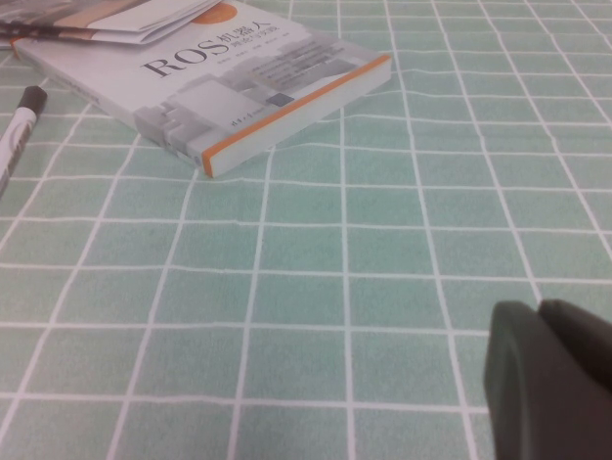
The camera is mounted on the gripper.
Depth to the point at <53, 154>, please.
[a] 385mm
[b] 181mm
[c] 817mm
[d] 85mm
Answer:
a
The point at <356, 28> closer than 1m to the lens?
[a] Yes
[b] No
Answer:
a
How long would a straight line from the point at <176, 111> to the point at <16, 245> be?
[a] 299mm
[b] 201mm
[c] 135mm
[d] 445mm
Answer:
c
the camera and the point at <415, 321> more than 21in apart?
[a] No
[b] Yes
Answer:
a
